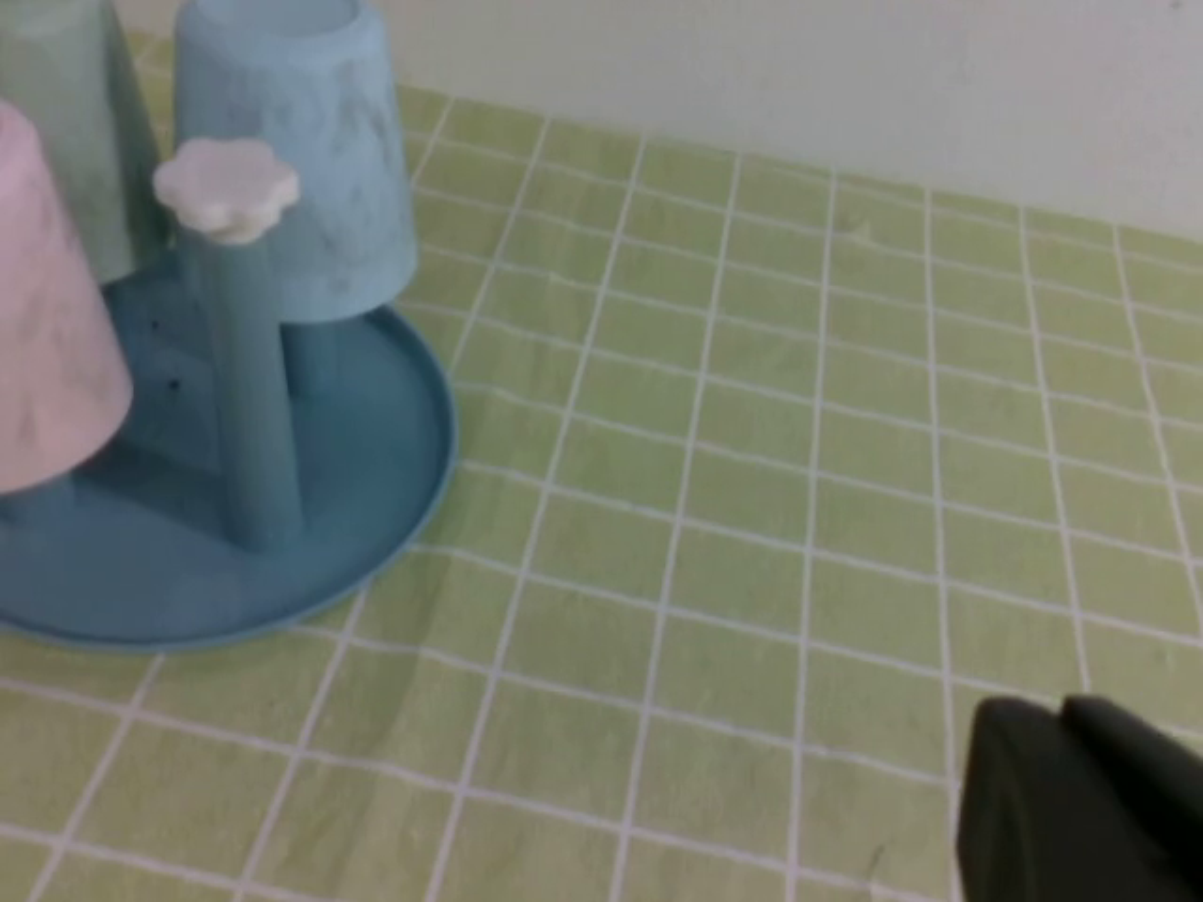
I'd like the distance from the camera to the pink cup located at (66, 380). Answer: ~29.4 centimeters
